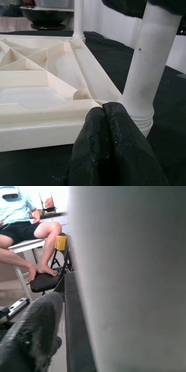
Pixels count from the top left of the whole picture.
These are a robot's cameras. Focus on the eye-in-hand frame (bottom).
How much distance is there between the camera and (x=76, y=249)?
0.059m

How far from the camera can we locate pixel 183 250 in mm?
47

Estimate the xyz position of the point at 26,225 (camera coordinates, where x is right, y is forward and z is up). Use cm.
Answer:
(-49.9, 115.1, 39.8)

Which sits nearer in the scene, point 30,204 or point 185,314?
point 185,314

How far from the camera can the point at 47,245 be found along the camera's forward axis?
3.710ft

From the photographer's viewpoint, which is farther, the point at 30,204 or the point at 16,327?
the point at 30,204

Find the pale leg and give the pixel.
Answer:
(141, 279)

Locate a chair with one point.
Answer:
(45,282)

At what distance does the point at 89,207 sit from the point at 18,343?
56 millimetres

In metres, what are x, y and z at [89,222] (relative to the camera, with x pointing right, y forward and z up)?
(-0.001, 0.049, 0.018)

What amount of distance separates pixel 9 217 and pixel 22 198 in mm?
177

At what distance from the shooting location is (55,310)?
0.254 feet

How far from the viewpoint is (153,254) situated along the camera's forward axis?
0.048 metres

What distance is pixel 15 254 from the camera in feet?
3.694

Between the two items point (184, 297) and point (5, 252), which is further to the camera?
point (5, 252)

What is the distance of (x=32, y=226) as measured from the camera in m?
1.152

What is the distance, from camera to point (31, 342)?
0.063 metres

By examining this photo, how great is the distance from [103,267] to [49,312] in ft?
0.119
